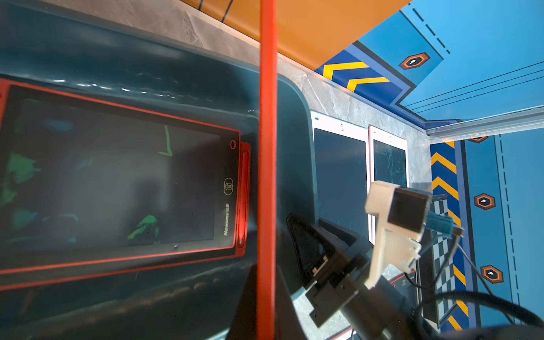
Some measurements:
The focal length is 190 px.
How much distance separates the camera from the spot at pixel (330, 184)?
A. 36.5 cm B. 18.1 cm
A. 36.5 cm
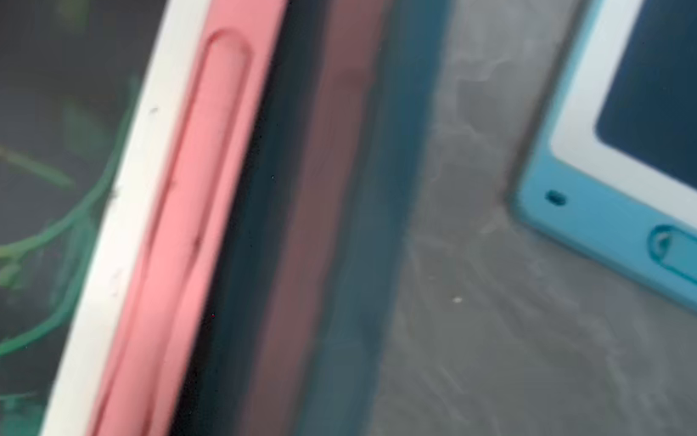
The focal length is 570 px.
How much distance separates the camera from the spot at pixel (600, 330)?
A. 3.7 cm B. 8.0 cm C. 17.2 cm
C. 17.2 cm
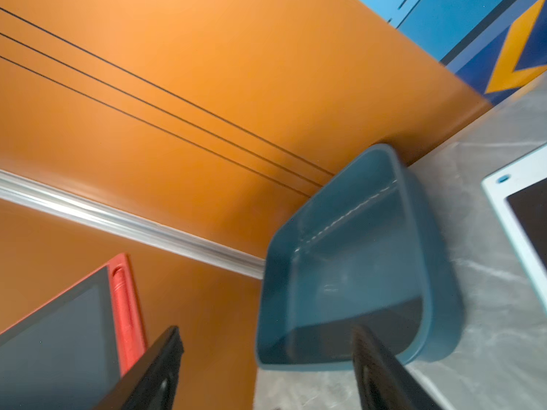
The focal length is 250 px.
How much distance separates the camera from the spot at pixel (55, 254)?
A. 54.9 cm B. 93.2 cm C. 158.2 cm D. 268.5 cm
A. 54.9 cm
